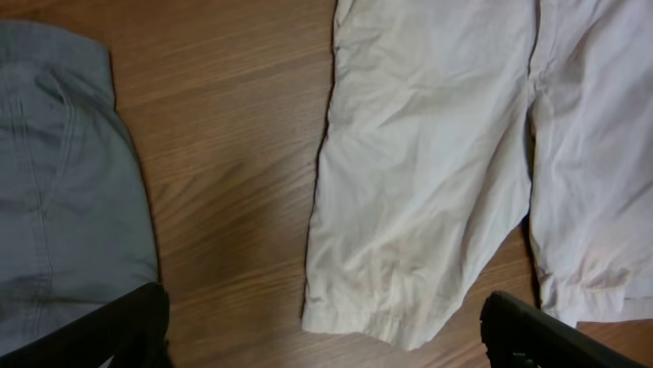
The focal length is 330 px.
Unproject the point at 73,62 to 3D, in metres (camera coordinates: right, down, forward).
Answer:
(-0.249, -0.119, 0.321)

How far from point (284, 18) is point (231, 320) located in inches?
13.46

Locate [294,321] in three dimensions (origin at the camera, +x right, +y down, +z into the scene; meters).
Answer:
(-0.038, 0.155, 0.377)

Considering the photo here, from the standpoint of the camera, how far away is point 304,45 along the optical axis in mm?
375

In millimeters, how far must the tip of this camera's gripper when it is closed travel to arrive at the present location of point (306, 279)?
291

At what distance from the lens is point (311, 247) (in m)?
0.375

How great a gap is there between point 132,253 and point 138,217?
3.5 centimetres

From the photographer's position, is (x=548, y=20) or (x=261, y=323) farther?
(x=548, y=20)

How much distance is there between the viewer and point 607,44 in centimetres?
41.5

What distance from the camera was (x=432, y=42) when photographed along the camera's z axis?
390 mm

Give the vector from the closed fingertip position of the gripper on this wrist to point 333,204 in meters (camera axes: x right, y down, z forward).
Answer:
(0.007, -0.011, 0.282)

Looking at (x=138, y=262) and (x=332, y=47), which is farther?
(x=332, y=47)

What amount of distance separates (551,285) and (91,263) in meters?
0.520

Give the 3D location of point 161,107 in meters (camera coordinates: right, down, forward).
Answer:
(-0.180, -0.083, 0.357)

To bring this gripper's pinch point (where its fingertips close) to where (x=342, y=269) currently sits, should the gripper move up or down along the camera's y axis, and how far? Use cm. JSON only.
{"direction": "down", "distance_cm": 6.2}

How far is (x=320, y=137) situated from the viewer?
0.379 m

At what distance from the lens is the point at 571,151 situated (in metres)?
0.412

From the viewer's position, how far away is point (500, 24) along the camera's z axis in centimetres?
40.0

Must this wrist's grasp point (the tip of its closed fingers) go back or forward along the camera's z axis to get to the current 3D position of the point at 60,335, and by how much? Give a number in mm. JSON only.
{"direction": "back", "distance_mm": 33}

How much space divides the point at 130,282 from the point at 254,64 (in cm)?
25.9

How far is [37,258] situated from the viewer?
1.027ft

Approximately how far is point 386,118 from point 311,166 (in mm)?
103

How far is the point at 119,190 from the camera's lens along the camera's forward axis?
32.0 centimetres

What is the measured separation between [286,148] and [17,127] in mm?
257
